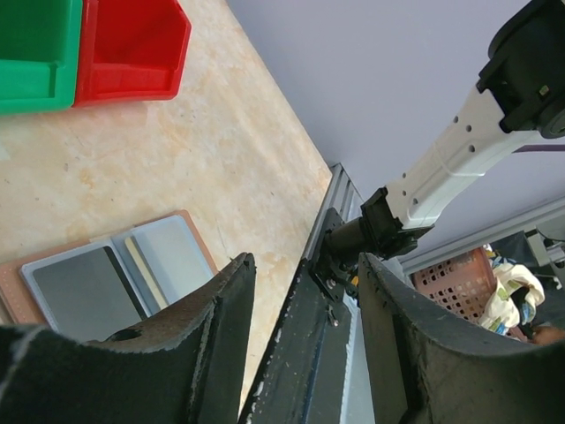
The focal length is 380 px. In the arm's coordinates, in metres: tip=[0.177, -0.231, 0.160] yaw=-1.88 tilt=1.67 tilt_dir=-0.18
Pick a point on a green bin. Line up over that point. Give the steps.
Green bin: at (1, 43)
Where the gripper would land: (89, 374)
Offset right in the image ≈ -0.145 m
Offset up in the image ≈ 0.138 m
Image right, in the arm's axes = (cos(yaw), sin(yaw)) = (cos(-1.88), sin(-1.88)) = (-0.304, -0.953)
Image up, in the arm's axes = (-sin(yaw), cos(yaw)) = (0.953, -0.304)
Move = offset right × image right + offset up × image up = -0.145 × (-0.304, -0.953) + 0.138 × (0.953, -0.304) = (0.176, 0.096) m
Target = tip + move = (0.177, -0.231) + (0.176, 0.096) = (0.353, -0.135) m
Length of the move = √(0.176² + 0.096²) = 0.200 m
Lined up before moving (within 0.02 m)? 0.200 ≥ 0.02, so no
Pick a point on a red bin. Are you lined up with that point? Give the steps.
Red bin: at (134, 31)
Where the gripper would land: (89, 374)
Offset right in the image ≈ -0.105 m, after correcting for the viewing angle (in raw pixels, the point is right of the landing spot)
Offset up in the image ≈ 0.247 m
Image right, in the arm's axes = (cos(yaw), sin(yaw)) = (cos(-1.88), sin(-1.88)) = (-0.304, -0.953)
Image up, in the arm's axes = (-sin(yaw), cos(yaw)) = (0.953, -0.304)
Move = offset right × image right + offset up × image up = -0.105 × (-0.304, -0.953) + 0.247 × (0.953, -0.304) = (0.267, 0.025) m
Target = tip + move = (0.177, -0.231) + (0.267, 0.025) = (0.444, -0.206) m
Length of the move = √(0.267² + 0.025²) = 0.268 m
Lined up (within 0.02 m)? 0.268 ≥ 0.02, so no
